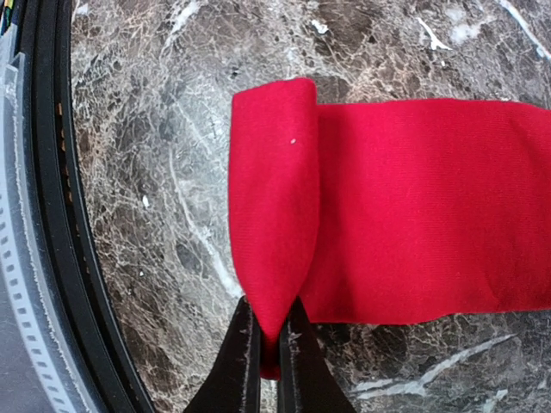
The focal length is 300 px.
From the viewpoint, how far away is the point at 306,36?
10.3cm

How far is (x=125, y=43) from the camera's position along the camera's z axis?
0.420ft

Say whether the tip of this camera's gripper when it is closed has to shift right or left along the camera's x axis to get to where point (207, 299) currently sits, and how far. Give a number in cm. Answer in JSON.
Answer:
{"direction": "left", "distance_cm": 2.6}

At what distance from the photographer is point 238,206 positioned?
0.082 metres

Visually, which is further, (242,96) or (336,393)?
(242,96)

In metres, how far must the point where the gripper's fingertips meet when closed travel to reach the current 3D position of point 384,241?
0.044

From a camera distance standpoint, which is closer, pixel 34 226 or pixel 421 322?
pixel 421 322

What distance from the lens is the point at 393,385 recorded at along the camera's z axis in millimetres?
99

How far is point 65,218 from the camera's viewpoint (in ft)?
0.468

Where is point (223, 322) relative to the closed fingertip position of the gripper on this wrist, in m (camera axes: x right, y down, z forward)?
(-0.019, 0.019, 0.037)

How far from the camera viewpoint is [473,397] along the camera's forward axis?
3.49 inches

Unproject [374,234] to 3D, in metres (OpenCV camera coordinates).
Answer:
(0.036, 0.009, 0.094)

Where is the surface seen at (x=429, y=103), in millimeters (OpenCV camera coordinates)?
(58, -37, 90)

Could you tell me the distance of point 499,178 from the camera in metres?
0.082

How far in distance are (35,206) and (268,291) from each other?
0.170 m

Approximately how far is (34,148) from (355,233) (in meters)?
0.197

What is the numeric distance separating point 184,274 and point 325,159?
7.5 cm

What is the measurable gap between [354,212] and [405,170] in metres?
0.023

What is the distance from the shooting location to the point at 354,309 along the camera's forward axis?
0.314 ft

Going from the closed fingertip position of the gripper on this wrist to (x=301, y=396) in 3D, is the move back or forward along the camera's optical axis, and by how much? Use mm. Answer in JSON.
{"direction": "back", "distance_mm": 38}

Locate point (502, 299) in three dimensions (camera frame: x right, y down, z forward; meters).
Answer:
(0.087, 0.034, 0.081)

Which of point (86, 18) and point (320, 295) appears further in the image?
point (86, 18)

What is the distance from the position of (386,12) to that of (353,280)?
10.5 cm

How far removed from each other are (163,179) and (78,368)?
0.467 ft

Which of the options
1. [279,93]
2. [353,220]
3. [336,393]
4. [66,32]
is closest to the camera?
[336,393]

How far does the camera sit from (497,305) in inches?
3.24

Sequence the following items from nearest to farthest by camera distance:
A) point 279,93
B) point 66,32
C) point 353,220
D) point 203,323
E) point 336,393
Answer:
point 336,393 → point 279,93 → point 353,220 → point 203,323 → point 66,32
